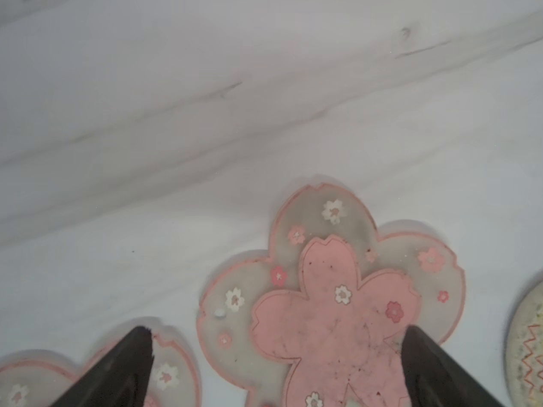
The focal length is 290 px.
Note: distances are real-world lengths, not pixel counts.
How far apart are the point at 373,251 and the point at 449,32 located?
5.91 inches

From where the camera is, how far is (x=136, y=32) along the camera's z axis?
175mm

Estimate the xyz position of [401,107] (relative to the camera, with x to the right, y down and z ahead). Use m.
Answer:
(0.085, -0.059, 0.182)

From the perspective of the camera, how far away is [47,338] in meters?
0.161

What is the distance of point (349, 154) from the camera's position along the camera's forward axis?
178 millimetres

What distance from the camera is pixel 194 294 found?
0.548 ft

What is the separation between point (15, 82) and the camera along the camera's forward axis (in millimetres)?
169

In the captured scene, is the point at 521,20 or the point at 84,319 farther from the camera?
the point at 521,20

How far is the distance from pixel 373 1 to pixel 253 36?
0.284ft

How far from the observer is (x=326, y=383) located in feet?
0.552

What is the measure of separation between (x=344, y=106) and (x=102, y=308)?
0.586 ft

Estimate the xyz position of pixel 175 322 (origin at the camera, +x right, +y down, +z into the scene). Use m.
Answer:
(-0.053, 0.061, 0.166)

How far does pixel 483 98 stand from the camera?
187 millimetres

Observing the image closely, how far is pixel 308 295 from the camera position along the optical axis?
0.170 m

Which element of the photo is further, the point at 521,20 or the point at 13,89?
the point at 521,20

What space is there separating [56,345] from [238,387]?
0.324 feet

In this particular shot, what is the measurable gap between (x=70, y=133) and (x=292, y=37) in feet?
0.479

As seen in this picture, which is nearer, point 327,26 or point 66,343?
point 66,343

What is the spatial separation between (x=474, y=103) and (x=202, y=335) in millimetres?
218

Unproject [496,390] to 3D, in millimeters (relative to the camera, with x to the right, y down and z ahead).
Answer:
(131, 101, 174)

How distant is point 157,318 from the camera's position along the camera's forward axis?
0.165 meters
